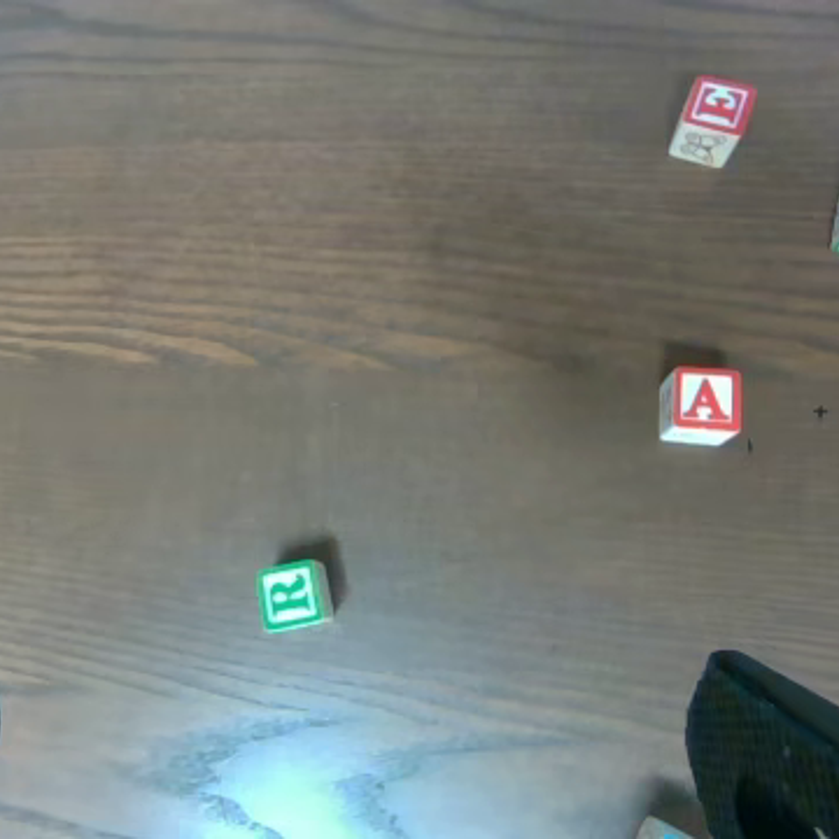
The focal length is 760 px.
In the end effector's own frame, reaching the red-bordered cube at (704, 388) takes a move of 17.3 cm to the right, 7.0 cm down and 25.3 cm forward.
